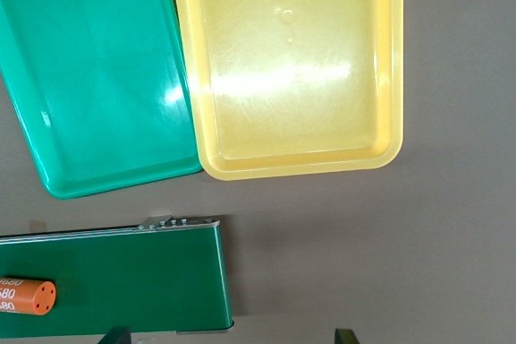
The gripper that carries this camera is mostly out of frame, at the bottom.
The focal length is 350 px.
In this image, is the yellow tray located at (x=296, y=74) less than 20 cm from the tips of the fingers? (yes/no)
No.

